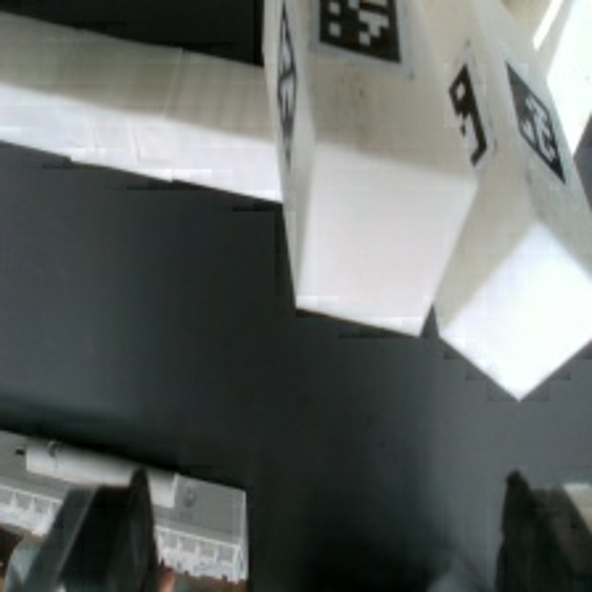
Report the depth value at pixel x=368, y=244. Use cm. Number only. 10.3
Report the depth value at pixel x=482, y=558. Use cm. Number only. 43.4
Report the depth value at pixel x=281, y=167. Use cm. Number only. 12.9
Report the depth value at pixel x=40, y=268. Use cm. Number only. 30.4
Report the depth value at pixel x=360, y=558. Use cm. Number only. 48.2
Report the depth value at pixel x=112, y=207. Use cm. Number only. 26.6
